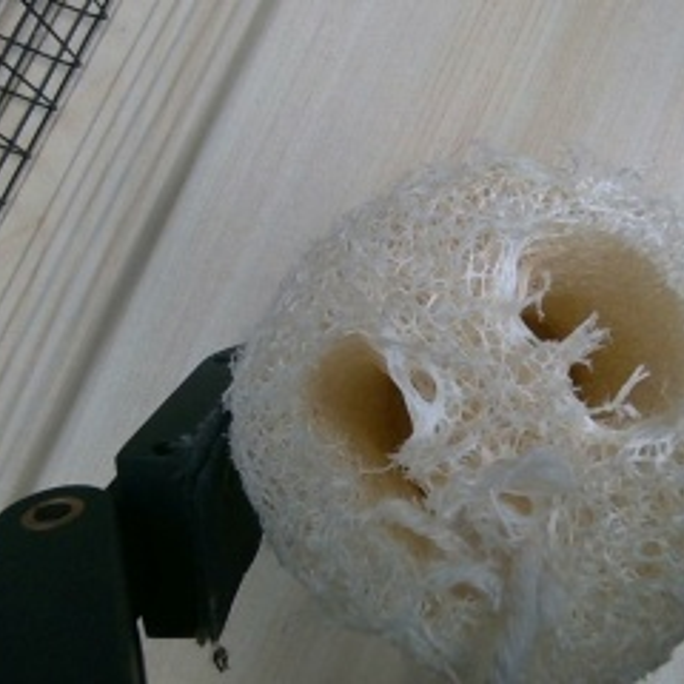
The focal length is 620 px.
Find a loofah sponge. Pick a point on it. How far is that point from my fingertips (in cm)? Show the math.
Where the fingertips would meet: pixel (477, 383), depth ≈ 11.4 cm
Loofah sponge: pixel (497, 400), depth ≈ 6.6 cm
Forward = object depth - fingertip depth = 6.6 - 11.4 = -4.8 cm
Right of the fingertips ≈ -0.2 cm
Down from the fingertips ≈ -0.1 cm
Straight-line distance = √(forward² + right² + down²) = √((-4.8)² + (-0.2)² + (-0.1)²) = 4.8 cm
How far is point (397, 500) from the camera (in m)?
0.064
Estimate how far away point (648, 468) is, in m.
0.065
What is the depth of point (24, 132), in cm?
15.3
